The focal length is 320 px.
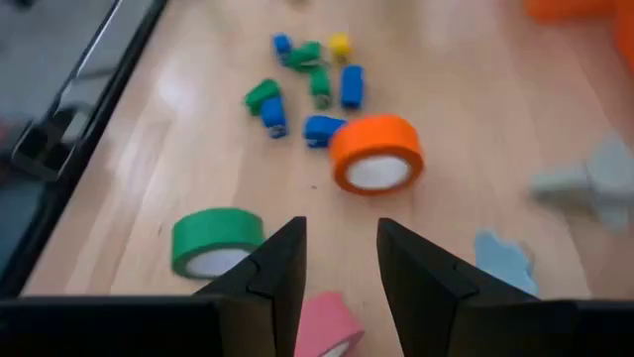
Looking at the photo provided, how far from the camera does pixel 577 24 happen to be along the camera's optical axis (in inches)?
10.74

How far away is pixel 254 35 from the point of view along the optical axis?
0.382m

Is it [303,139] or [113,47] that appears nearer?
[303,139]

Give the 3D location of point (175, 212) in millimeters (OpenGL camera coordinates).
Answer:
(-121, -30, -277)

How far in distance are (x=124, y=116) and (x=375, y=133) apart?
0.310 meters

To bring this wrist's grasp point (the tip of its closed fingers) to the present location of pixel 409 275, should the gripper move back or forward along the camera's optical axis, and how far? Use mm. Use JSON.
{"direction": "back", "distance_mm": 30}

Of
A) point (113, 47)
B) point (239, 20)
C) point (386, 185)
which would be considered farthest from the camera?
point (113, 47)

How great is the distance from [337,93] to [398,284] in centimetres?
24.0

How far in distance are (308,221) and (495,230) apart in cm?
12.7

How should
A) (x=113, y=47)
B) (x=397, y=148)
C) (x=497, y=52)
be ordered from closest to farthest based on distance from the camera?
(x=397, y=148) < (x=497, y=52) < (x=113, y=47)

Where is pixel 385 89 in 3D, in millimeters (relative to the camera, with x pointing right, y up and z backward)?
(64, 80, -289)

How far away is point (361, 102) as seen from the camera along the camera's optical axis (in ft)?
0.913

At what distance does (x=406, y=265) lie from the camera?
0.264ft

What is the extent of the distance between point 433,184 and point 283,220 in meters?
0.115

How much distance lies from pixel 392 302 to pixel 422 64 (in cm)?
25.8

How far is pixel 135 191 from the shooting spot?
301 mm

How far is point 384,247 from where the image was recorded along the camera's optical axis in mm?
98

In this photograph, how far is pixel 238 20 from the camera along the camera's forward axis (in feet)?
1.340

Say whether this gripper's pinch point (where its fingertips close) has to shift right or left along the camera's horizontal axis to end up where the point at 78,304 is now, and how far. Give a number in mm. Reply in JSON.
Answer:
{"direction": "left", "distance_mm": 35}

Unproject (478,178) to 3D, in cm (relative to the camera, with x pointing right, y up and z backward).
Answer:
(11.6, 0.0, -22.7)

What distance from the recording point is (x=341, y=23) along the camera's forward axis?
353mm

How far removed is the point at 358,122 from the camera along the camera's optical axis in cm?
20.3

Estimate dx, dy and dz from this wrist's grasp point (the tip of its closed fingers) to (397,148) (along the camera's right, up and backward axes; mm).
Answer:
(38, 36, -81)

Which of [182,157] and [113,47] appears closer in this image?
[182,157]

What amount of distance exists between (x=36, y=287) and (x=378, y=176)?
0.303m

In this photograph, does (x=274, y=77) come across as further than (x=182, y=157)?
Yes

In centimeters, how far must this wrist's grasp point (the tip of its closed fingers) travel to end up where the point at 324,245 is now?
12.4
